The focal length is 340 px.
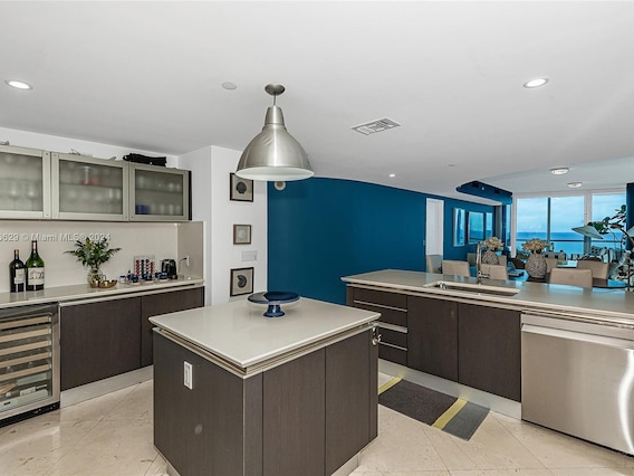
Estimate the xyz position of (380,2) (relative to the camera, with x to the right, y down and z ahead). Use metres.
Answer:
(0.24, -0.90, 1.29)

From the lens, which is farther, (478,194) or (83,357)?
(478,194)

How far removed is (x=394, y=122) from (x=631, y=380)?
2319mm

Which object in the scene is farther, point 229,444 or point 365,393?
point 365,393

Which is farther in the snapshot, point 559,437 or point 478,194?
point 478,194

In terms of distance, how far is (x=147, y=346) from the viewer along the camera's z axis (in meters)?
3.23

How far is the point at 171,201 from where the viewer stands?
3.63m

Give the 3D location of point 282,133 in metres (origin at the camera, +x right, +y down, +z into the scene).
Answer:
(-0.19, -0.58, 1.88)

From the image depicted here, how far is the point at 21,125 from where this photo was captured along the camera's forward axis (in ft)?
9.31

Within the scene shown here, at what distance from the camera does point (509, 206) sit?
10827 millimetres

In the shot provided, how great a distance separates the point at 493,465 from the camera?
207cm

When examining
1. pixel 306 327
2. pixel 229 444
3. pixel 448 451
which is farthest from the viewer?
pixel 448 451

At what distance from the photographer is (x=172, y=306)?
338 cm

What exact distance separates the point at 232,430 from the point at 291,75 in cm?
180

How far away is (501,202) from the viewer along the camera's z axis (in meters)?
10.1

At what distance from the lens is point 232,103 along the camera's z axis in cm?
232

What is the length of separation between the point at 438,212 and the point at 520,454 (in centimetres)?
698

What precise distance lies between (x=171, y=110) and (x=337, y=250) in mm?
3454

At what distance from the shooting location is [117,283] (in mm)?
3425

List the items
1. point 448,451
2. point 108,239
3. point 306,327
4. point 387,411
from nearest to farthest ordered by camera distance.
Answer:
point 306,327, point 448,451, point 387,411, point 108,239

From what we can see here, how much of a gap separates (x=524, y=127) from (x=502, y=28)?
5.30 feet

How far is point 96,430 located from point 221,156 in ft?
8.33

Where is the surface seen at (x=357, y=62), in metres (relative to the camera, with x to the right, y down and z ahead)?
(0.21, -0.91, 1.74)
